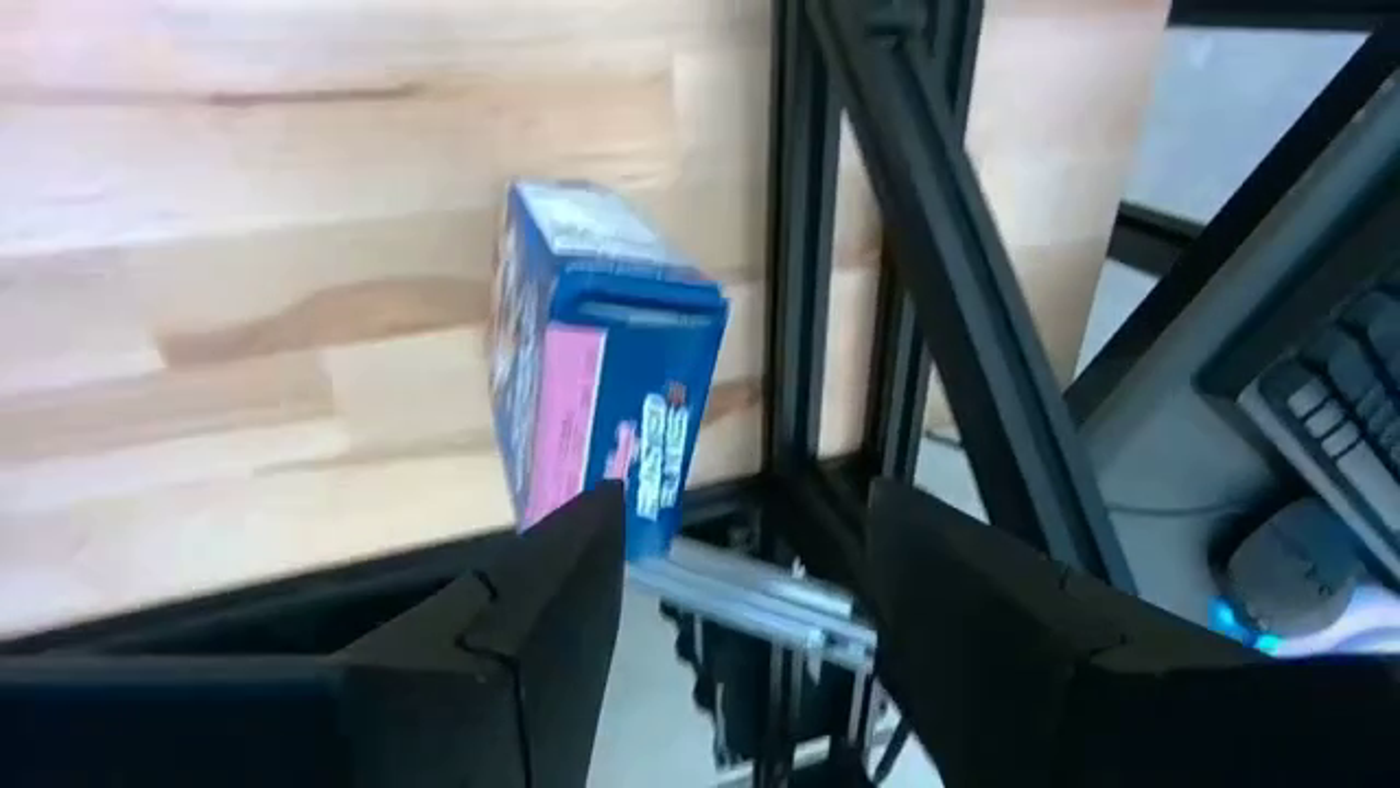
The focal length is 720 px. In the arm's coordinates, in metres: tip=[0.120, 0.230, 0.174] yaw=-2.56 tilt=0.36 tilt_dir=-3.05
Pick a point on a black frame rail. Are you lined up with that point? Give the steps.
Black frame rail: pixel (808, 261)
Where the gripper would land: (653, 340)
Error right in the picture ~ 0.091 m
Error up in the picture ~ -0.026 m, ignoring height (the point only appears above the landing spot because of the viewpoint)
Picture right, in the arm's axes = (cos(yaw), sin(yaw)) = (cos(-2.56), sin(-2.56)) = (-0.836, -0.549)
Picture up, in the arm's axes = (-sin(yaw), cos(yaw)) = (0.549, -0.836)
Move = error right * picture right + error up * picture up = 0.091 * (-0.836, -0.549) + (-0.026) * (0.549, -0.836) = (-0.090, -0.028) m
Target = tip + move = (0.120, 0.230) + (-0.090, -0.028) = (0.030, 0.202) m
Distance to move = sqrt((-0.090)**2 + (-0.028)**2) = 0.094 m
Lined up (within 0.02 m)? 0.094 >= 0.02, so no
